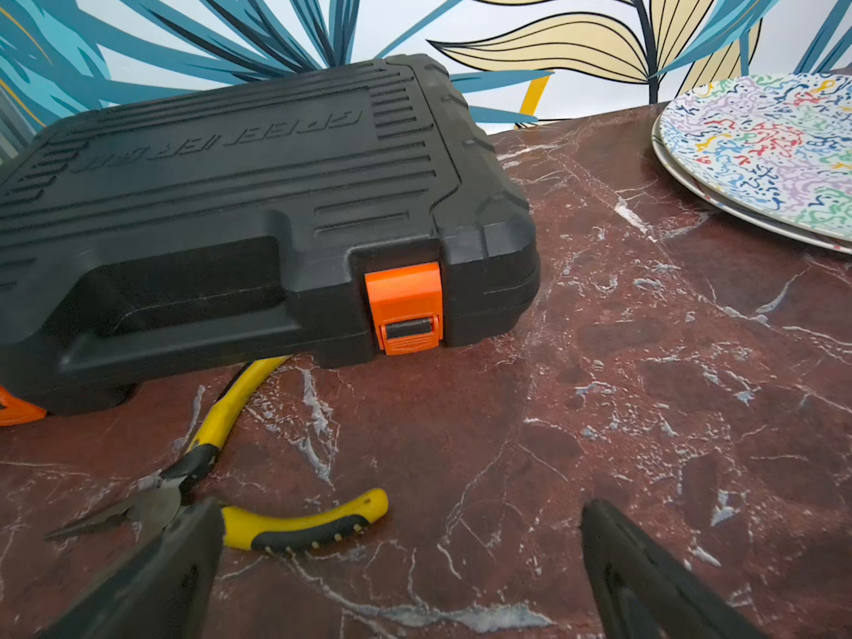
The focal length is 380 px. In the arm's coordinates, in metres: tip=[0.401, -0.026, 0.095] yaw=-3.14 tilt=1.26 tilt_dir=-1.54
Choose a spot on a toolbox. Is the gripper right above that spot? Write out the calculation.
Toolbox: at (212, 201)
Going straight down, the gripper lands at: (416, 588)
Gap right in the picture ≈ -0.111 m
Gap up in the picture ≈ 0.162 m
Picture right, in the arm's axes = (cos(yaw), sin(yaw)) = (cos(-3.14), sin(-3.14)) = (-1.000, -0.002)
Picture up, in the arm's axes = (-sin(yaw), cos(yaw)) = (0.002, -1.000)
Move = gap right * picture right + gap up * picture up = -0.111 * (-1.000, -0.002) + 0.162 * (0.002, -1.000) = (0.111, -0.162) m
Goal = tip + move = (0.401, -0.026) + (0.111, -0.162) = (0.512, -0.188) m
Distance to move = sqrt(0.111^2 + (-0.162)^2) = 0.196 m
Lined up (within 0.02 m)? 0.196 >= 0.02, so no
